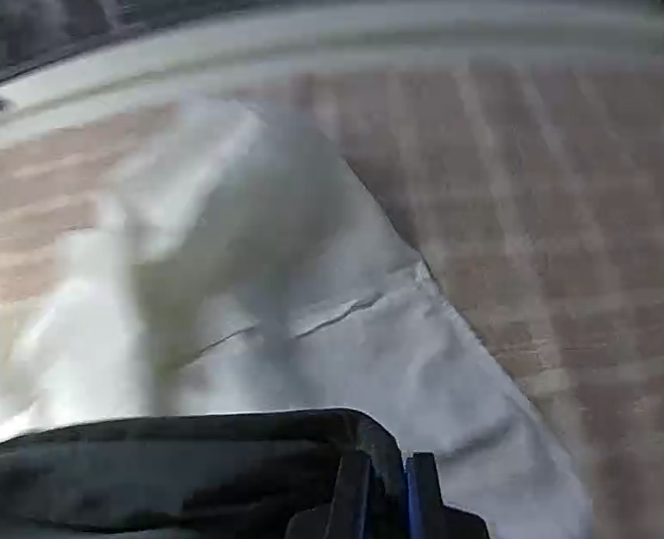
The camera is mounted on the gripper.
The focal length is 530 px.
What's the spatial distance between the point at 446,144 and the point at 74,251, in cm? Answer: approx. 22.5 cm
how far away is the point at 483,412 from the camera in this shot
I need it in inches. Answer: approx. 9.2 in
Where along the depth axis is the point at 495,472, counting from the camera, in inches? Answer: approx. 8.6 in
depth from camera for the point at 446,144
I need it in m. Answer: approx. 0.321 m
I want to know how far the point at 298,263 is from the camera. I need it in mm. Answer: approx. 267 mm
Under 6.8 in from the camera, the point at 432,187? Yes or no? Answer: no
